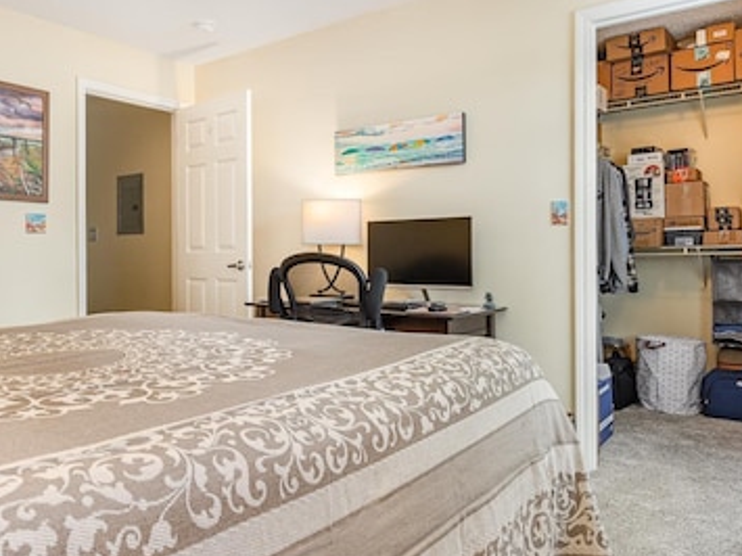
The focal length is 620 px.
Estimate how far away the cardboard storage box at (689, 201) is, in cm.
430.5
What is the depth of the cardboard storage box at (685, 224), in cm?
431.2
